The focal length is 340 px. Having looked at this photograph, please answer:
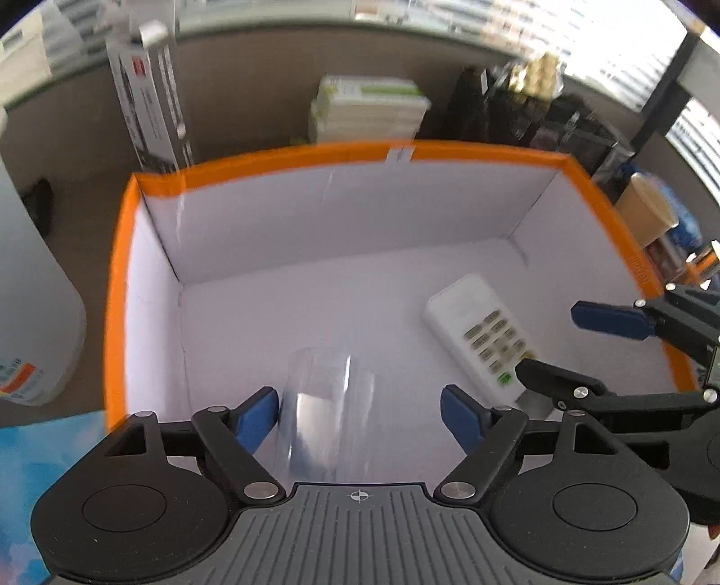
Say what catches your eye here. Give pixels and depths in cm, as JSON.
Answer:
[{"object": "box", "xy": [342, 212], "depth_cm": 19.6}, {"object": "tall dark carton", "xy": [153, 99], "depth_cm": 17.2}, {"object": "remote", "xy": [477, 326], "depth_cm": 21.6}]

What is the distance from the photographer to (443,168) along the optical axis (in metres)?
0.184

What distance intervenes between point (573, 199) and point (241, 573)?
275 millimetres

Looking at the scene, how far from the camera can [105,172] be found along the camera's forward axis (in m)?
0.258

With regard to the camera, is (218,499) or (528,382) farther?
(528,382)

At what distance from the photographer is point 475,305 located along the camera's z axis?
0.732 ft

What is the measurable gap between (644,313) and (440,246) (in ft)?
0.550

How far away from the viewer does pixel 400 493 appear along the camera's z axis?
59 mm

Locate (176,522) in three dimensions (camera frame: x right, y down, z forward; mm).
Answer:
(-34, 39, 46)

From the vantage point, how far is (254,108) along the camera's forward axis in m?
0.269

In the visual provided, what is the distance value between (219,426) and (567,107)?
449 millimetres

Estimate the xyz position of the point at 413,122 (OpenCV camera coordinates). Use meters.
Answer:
(0.049, -0.175, 0.274)

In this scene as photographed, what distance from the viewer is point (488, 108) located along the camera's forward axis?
250 millimetres

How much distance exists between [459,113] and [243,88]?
207 mm

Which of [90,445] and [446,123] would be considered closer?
[90,445]

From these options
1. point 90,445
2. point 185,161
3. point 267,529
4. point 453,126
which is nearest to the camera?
point 267,529

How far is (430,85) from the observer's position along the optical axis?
0.285 meters

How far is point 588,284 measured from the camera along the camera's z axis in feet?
0.695
